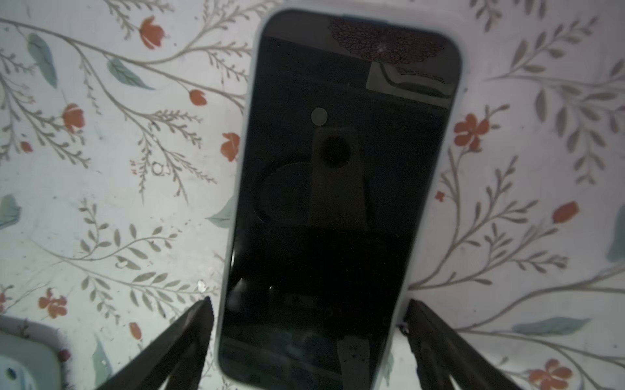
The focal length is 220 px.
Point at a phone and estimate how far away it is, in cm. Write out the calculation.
Pixel: (354, 80)
Opposite edges: (237, 188), (420, 216)
Size in the image = √((420 − 237)² + (216 − 188)²) = 185 px
Actual size ≈ 7.1 cm
Depth = focal length × actual size ÷ size in the image = 220 × 7.1 ÷ 185 = 8.4 cm
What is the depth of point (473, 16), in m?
0.08
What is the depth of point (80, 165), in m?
0.10
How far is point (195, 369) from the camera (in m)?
0.08
